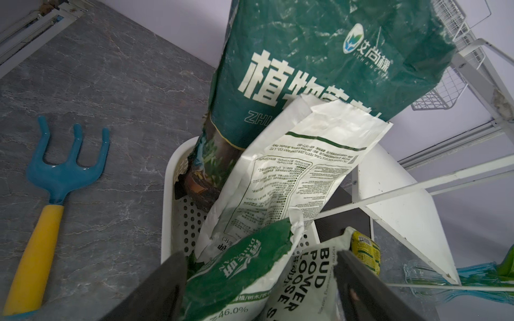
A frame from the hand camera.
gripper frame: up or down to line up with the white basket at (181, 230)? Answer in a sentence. The gripper should go down.
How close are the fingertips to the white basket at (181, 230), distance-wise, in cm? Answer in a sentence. I estimate 23.1 cm.
